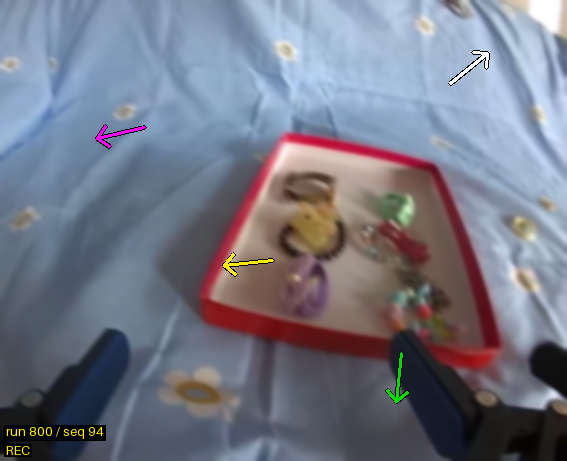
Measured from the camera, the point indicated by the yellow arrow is 222mm away.
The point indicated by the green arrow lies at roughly 161mm from the camera.
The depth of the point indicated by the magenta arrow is 442mm.
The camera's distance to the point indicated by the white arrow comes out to 501mm.
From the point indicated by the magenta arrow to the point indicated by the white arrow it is 818mm.
